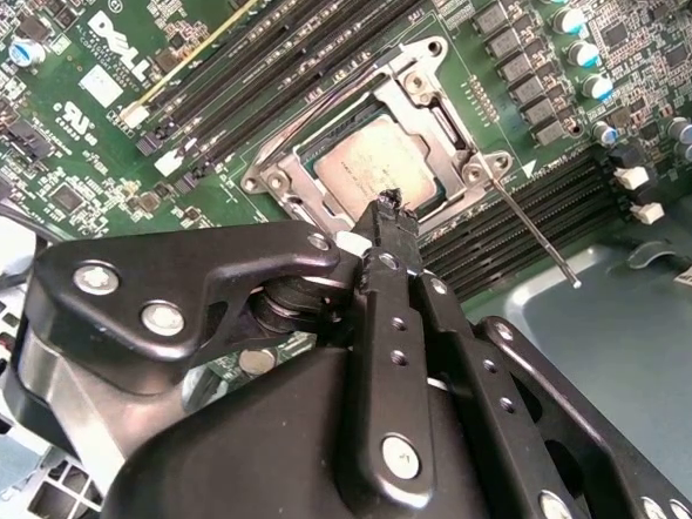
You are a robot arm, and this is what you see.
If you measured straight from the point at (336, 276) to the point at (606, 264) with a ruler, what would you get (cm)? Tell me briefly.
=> Approximately 15.9 centimeters.
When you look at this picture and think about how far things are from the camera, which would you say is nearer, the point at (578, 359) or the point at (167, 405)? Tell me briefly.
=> Going with the point at (167, 405).
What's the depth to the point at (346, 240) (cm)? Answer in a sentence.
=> That's 13.4 centimeters.
